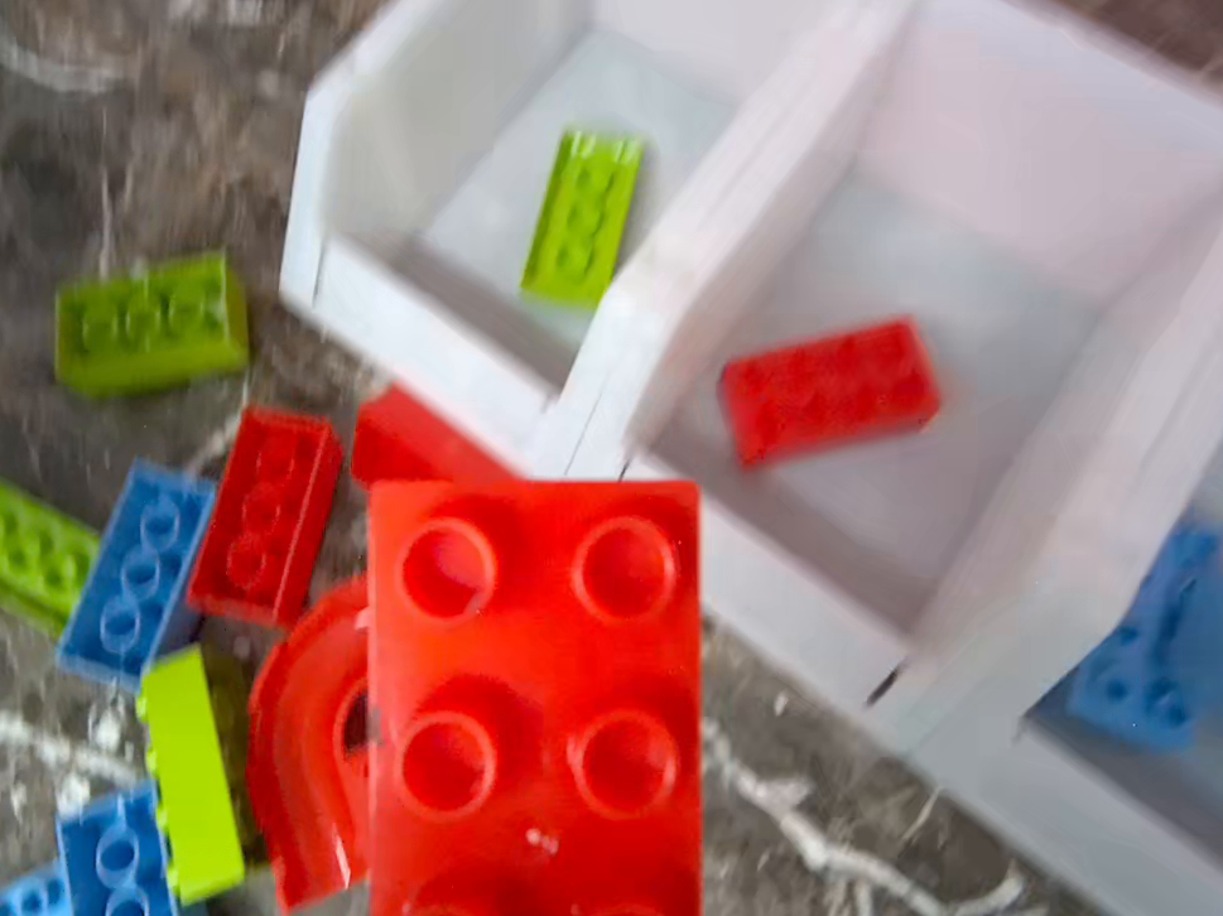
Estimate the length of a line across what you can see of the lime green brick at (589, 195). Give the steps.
Physical span ≈ 6.4 cm
Edges: (561, 302), (606, 136)
Apparent span = √((606 - 561)² + (302 - 136)²) = 172 px
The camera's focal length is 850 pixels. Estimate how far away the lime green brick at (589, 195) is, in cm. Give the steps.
Depth = focal length × physical span / apparent span = 850 × 6.4 / 172 = 31.6 cm
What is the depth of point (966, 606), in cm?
22.5
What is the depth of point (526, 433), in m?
0.263
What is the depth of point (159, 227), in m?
0.343
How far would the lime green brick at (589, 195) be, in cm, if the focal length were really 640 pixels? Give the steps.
Depth = focal length × physical span / apparent span = 640 × 6.4 / 172 = 23.8 cm
